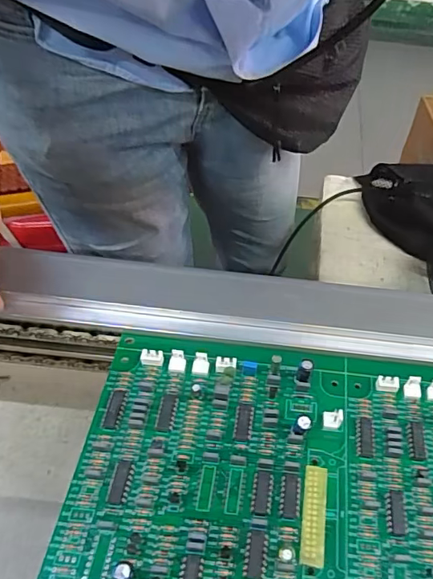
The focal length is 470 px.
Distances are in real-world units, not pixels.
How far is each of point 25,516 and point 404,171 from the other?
596 mm

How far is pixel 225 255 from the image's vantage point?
0.796m

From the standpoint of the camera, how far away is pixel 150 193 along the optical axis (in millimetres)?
526

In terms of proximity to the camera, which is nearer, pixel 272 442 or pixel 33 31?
pixel 272 442

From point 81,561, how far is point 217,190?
49.1cm

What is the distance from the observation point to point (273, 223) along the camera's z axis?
0.700 m

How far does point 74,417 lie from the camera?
0.345 meters

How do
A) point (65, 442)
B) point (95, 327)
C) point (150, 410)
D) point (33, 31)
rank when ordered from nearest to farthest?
1. point (150, 410)
2. point (95, 327)
3. point (65, 442)
4. point (33, 31)

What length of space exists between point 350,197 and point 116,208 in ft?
1.163

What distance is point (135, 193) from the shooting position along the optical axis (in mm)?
512

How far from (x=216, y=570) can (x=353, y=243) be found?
1.732 ft

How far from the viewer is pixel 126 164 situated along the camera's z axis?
1.571 ft

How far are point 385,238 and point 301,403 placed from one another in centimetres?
47.1

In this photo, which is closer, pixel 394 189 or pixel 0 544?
pixel 0 544

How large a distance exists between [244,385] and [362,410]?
61 mm

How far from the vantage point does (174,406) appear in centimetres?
23.3

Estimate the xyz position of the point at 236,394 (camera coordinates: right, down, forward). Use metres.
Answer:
(0.011, 0.054, 0.237)

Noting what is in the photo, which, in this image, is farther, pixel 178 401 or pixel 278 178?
pixel 278 178

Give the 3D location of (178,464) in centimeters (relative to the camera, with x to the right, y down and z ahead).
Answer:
(-1.7, 8.1, 21.4)

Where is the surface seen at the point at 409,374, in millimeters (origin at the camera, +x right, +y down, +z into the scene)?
(100, 44, 232)

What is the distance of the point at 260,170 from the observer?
59.2 centimetres

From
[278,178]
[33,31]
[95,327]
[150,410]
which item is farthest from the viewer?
[278,178]

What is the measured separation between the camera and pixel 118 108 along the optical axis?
0.443 metres
